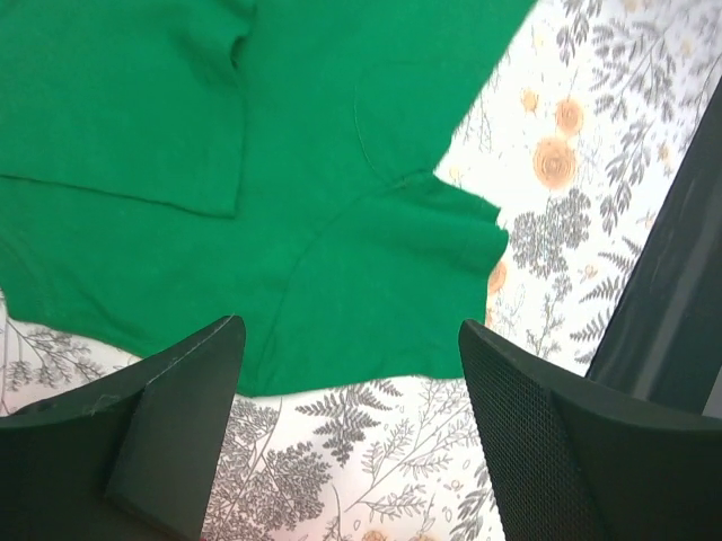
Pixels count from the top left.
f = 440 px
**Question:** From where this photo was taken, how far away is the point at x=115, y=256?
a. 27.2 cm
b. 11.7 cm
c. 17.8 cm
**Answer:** a.

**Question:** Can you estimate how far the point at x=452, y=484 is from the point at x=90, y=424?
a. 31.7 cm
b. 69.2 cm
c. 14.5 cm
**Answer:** a.

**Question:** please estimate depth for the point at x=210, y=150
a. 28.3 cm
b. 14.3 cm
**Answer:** a.

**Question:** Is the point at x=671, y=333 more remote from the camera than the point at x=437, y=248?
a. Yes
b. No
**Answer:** a.

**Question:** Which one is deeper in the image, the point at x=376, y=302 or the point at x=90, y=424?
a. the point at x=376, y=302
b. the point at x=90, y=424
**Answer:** a.

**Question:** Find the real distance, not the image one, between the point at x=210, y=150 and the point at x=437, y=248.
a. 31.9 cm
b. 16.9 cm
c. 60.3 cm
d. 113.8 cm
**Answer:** b.

